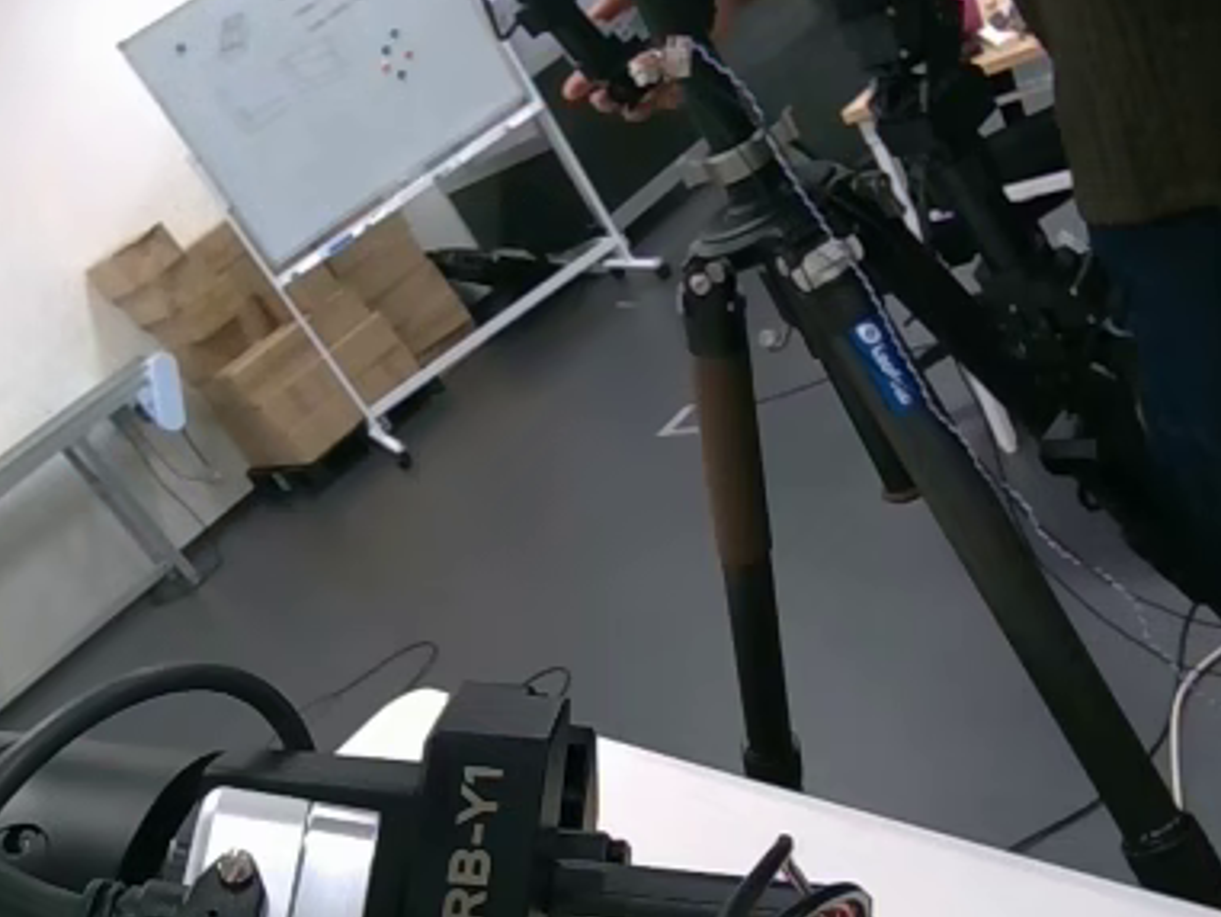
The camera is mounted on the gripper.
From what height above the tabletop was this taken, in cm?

48.6

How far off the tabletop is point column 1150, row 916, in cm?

0.0

